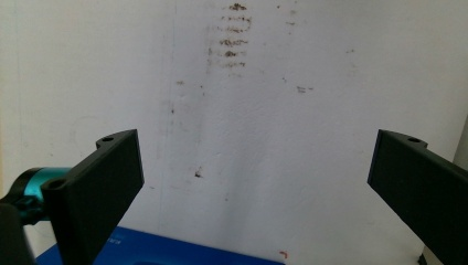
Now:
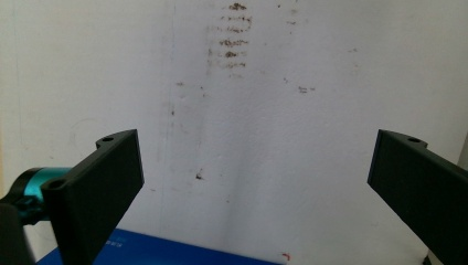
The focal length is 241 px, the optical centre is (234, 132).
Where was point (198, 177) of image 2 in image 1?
[197, 175]
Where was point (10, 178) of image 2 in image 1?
[10, 176]
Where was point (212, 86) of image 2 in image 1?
[212, 85]
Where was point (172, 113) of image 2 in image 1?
[172, 111]
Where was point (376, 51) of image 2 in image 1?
[374, 52]
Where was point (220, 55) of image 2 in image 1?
[220, 55]
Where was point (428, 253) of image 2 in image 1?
[424, 252]
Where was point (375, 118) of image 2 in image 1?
[373, 118]
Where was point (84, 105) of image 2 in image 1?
[84, 103]
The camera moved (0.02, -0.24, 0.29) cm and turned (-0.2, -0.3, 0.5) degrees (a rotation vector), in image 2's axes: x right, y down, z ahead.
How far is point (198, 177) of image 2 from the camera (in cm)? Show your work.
Same point in image 1: (197, 175)
Lens distortion: small
Corrected for the turn = (197, 175) rotated by (0.2, 0.3, -0.5) degrees = (199, 174)
Disparity in y = 174 − 177 = -3 px, too small to triangulate
Estimated depth ≈ 26.9 cm
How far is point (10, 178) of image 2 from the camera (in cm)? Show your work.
Same point in image 1: (10, 176)
Lens distortion: small
Corrected for the turn = (10, 176) rotated by (0.2, 0.3, -0.5) degrees = (13, 177)
Disparity in x = 13 − 10 = 3 px, too small to triangulate
Estimated depth ≈ 29.6 cm
